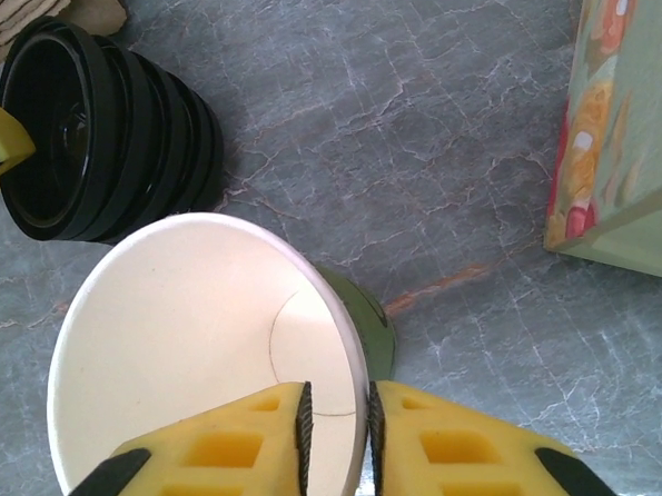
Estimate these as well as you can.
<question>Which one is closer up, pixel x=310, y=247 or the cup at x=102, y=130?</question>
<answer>cup at x=102, y=130</answer>
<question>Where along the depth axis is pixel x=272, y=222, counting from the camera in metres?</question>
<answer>0.224</answer>
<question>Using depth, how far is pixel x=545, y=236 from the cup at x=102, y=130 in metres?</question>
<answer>0.182</answer>
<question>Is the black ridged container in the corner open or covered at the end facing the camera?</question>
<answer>It is open at the end facing the camera.</answer>
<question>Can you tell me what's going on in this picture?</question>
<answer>A yellow gripper is positioned at the rim of a cup with a white inside and green outside, on a grey marbled surface with a black ridged container and part of a pale green printed box nearby.</answer>
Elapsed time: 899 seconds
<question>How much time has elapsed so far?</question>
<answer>899 seconds</answer>
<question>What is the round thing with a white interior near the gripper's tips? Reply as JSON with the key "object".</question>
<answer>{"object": "cup"}</answer>
